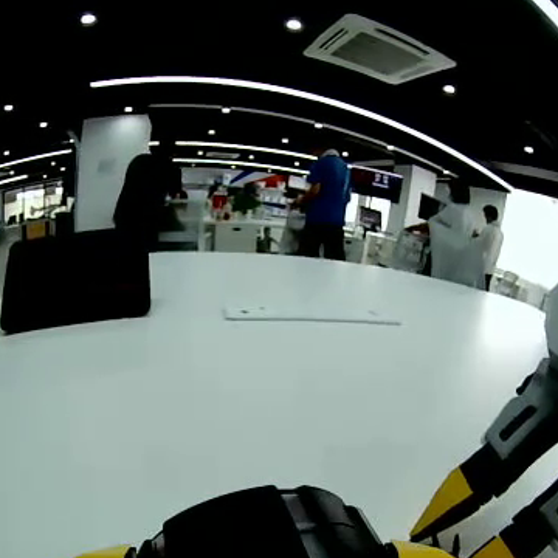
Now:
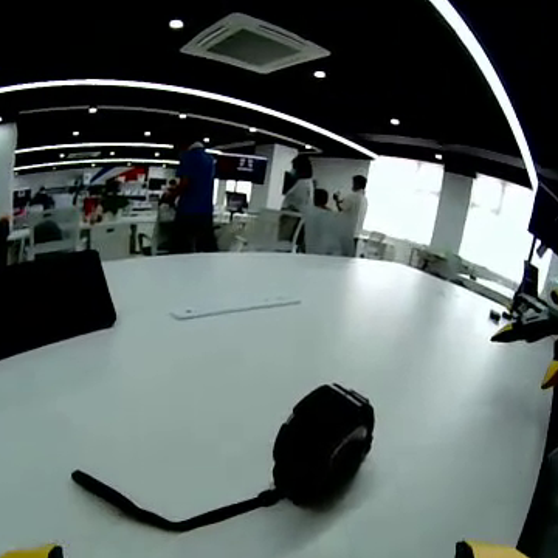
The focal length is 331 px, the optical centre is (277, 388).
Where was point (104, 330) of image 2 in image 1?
[137, 318]
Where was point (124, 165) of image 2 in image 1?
[265, 170]
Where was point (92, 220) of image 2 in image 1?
[218, 217]
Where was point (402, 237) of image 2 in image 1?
[534, 281]
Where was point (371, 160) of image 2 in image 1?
[507, 192]
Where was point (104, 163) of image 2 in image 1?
[244, 166]
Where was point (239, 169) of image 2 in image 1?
[374, 185]
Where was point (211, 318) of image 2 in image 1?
[270, 323]
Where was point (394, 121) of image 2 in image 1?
[528, 149]
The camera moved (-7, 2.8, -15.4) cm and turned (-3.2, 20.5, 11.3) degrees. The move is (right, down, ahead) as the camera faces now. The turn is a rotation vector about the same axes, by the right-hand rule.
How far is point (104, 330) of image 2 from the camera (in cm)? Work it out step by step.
In image 1: (137, 318)
Lens distortion: too large to triangulate
Depth by eye ≈ 47.7 cm
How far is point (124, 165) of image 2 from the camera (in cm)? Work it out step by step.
In image 1: (265, 170)
Lens distortion: too large to triangulate
Depth by eye ≈ 469.8 cm
